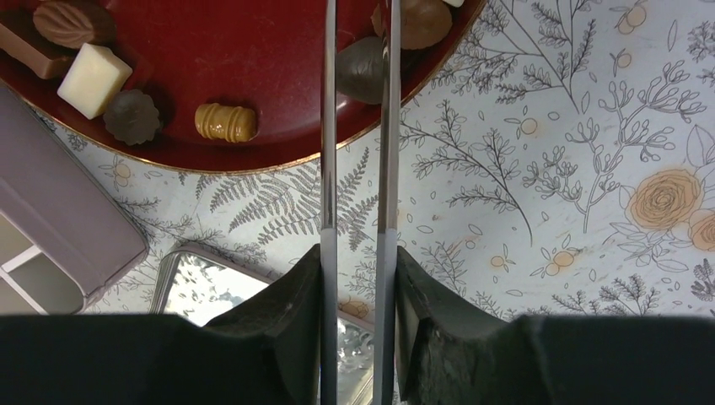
### Give me the depth of the red plate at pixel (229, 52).
20 centimetres

### How far ahead along the tool axis is the chocolate at pixel (75, 23) from the TCP?
11 centimetres

### Is the robot's tool lined up with the red plate, allowing 4 centimetres of error? Write 1 for yes and 0 for no.
0

### Which way is the chocolate at pixel (75, 23), left or right of the gripper jaws?
left

